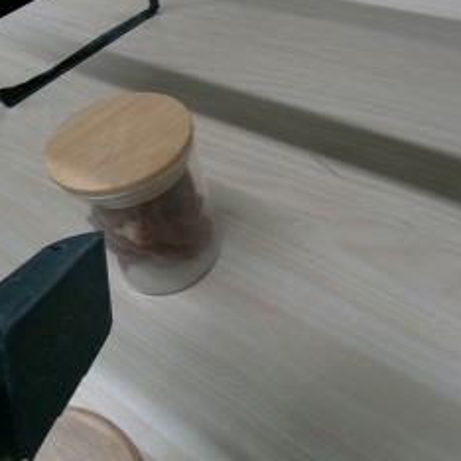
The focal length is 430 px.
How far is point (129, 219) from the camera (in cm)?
18.8
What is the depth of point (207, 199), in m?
0.22
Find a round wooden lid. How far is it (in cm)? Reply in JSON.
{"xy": [119, 146], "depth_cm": 18.4}
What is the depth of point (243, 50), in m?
0.40
